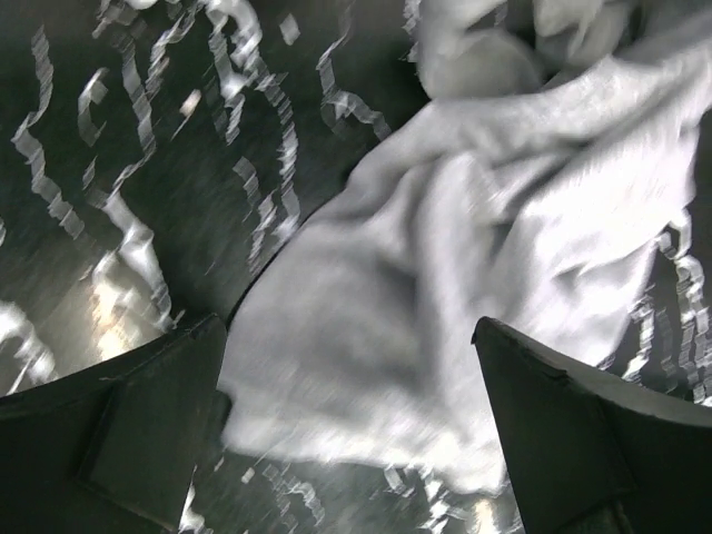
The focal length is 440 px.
Find the distance between the grey cloth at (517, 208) and the camera. Tell me briefly.
Answer: 19.9 cm or so.
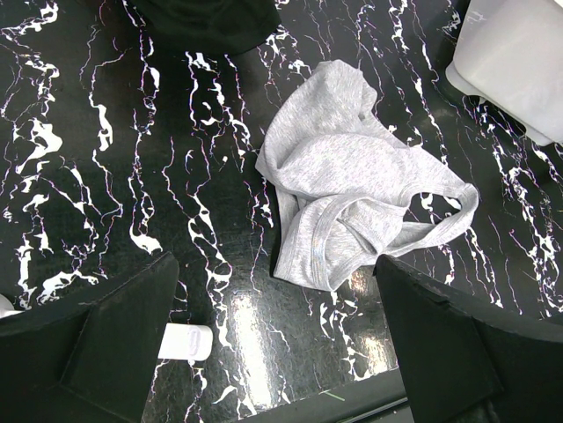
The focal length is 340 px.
Find the distance between the grey cloth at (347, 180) and the camera. Tell me briefly.
Answer: 35.3 cm or so.
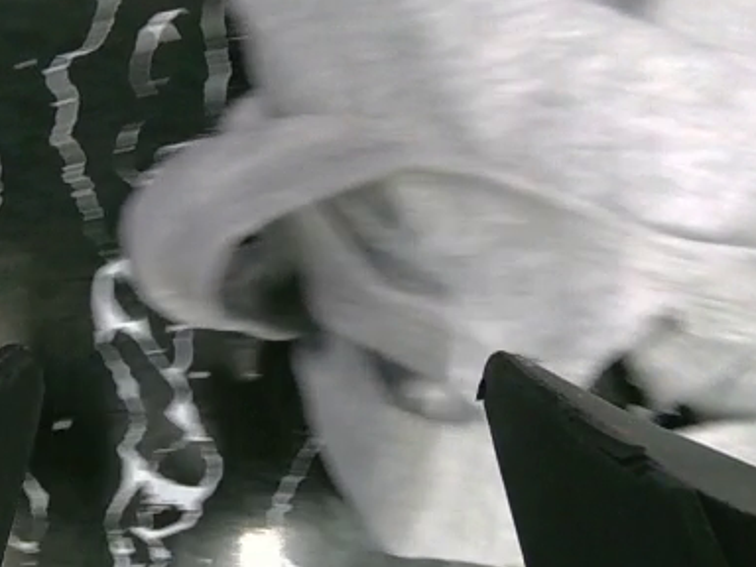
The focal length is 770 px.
Find the distance between the grey cloth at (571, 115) and the camera. Tell me briefly.
Answer: 17.8 cm or so.
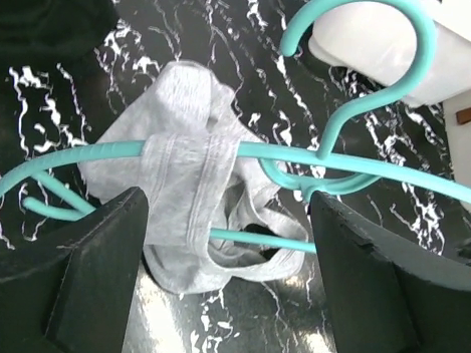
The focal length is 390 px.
Find the distance between the grey cloth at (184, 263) and the camera. Tell me briefly.
Answer: 34.9 cm or so.
